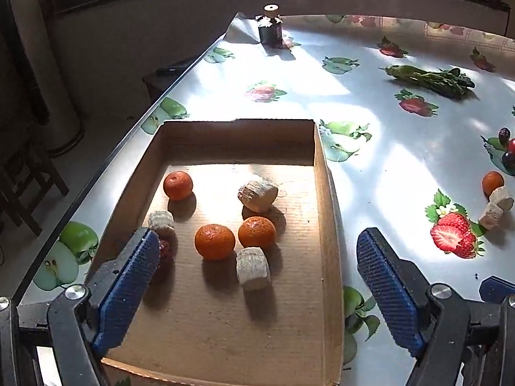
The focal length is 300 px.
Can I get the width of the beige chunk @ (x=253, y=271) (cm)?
2.6 cm.
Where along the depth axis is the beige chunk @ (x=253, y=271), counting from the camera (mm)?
217 mm.
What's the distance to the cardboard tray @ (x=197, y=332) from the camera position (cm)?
20.1 cm.
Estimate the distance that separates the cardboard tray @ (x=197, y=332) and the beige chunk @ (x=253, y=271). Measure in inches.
2.8 in.
